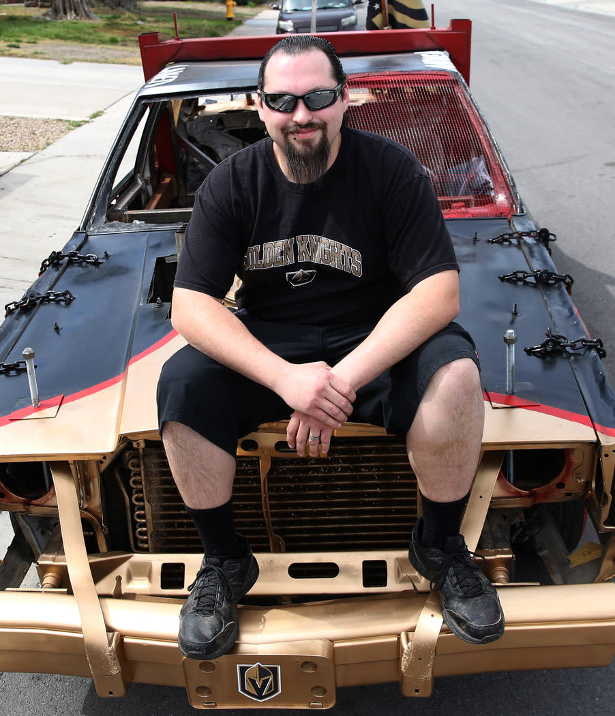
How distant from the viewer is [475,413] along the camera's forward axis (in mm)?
2096

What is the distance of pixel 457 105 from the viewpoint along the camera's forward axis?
399 cm

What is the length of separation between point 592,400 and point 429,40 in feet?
10.1

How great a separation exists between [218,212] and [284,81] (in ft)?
1.46

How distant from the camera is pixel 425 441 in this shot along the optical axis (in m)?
2.10

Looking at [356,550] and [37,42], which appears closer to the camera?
[356,550]

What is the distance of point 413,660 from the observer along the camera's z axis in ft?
6.83

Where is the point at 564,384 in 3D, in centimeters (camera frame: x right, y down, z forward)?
(82, 9, 244)

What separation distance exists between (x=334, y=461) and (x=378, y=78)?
2.49 metres

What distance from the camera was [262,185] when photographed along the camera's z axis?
95.6 inches

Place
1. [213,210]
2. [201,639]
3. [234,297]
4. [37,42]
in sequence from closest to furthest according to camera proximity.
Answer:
[201,639], [213,210], [234,297], [37,42]

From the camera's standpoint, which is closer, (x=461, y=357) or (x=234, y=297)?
(x=461, y=357)

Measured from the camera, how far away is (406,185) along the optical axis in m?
2.39

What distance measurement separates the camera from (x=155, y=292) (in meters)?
3.27

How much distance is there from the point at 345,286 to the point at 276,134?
1.72ft

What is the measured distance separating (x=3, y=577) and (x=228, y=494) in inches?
37.8

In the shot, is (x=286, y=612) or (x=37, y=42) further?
(x=37, y=42)

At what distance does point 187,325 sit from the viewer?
2.35 meters

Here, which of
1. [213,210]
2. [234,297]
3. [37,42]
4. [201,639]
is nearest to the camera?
[201,639]

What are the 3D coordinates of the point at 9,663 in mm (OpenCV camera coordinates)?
(-855, 875, 2186)

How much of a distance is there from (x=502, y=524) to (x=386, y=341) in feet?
2.53

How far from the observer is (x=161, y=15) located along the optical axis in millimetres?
26969

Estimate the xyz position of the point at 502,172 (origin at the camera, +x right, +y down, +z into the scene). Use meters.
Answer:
(0.97, -0.92, 3.77)
